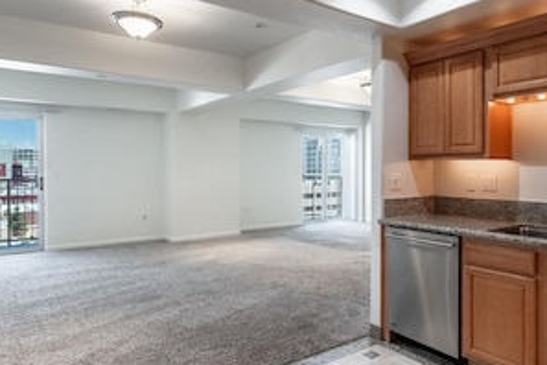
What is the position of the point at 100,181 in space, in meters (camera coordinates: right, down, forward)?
(-2.86, -0.03, 7.95)

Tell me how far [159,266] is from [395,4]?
15.3ft

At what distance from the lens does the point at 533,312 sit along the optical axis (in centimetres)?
233

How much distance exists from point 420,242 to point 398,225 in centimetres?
23

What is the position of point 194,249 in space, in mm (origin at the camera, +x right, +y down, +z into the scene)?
(-1209, 1084, 7430)

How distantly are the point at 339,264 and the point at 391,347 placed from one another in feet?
8.84

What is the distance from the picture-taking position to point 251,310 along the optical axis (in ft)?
13.9

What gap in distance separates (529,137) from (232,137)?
251 inches

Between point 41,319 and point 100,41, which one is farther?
point 100,41

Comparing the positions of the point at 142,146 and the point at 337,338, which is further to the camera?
the point at 142,146

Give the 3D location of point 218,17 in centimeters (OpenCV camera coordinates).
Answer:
(-51, -167, 450)

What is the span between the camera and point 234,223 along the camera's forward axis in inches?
348

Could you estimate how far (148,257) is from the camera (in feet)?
22.7

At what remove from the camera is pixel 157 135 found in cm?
846

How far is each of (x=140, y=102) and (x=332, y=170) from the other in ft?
15.6

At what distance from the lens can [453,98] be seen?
3.08 metres

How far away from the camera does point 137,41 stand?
546 centimetres

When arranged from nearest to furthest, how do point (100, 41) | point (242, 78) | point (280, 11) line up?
point (280, 11)
point (100, 41)
point (242, 78)

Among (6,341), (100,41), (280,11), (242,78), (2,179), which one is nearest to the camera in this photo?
(280,11)

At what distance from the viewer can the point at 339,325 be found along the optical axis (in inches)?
147

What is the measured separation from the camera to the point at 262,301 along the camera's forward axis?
177 inches

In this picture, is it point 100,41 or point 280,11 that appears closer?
point 280,11

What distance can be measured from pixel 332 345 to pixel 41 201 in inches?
235
